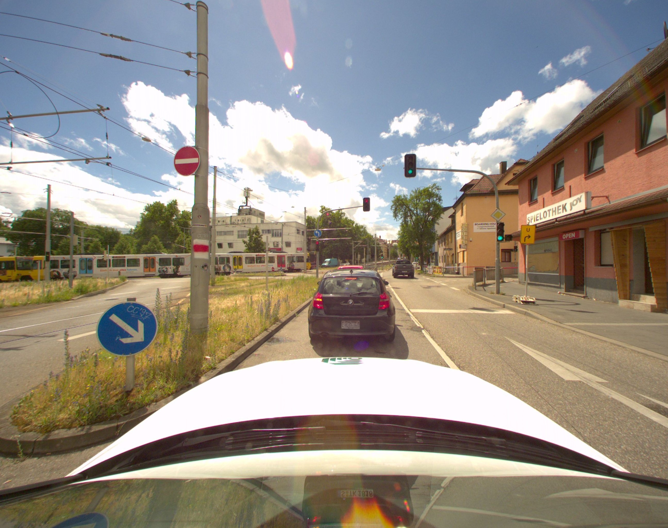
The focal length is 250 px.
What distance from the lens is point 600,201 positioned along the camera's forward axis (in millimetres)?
9128

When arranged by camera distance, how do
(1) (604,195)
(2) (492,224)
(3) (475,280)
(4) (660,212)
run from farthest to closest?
1. (2) (492,224)
2. (3) (475,280)
3. (1) (604,195)
4. (4) (660,212)

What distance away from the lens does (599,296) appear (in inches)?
362

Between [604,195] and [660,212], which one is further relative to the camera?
[604,195]

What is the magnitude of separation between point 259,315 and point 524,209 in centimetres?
1606

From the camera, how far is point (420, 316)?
713 centimetres

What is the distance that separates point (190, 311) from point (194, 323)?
420 mm

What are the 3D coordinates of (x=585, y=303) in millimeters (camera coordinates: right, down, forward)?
(8263, 1351, 8384)

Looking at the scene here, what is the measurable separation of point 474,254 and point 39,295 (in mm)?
31846

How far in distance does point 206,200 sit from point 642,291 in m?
12.7

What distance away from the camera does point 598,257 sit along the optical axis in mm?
9401

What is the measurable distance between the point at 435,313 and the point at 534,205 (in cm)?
1073

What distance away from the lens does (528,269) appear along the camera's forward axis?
14.4 m

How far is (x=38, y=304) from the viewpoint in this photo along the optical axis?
10.2 m

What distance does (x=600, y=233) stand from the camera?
30.6 ft

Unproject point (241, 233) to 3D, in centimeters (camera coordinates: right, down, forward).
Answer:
(-2873, -843, 7383)

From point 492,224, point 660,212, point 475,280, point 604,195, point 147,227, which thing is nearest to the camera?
point 660,212

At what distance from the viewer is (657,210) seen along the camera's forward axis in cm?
687

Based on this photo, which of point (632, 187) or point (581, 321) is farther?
point (632, 187)

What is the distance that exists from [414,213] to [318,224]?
140 feet

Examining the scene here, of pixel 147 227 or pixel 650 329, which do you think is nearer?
pixel 650 329

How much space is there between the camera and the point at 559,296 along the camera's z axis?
1028cm

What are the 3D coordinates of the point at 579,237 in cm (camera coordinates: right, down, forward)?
(980, -101, 1015)
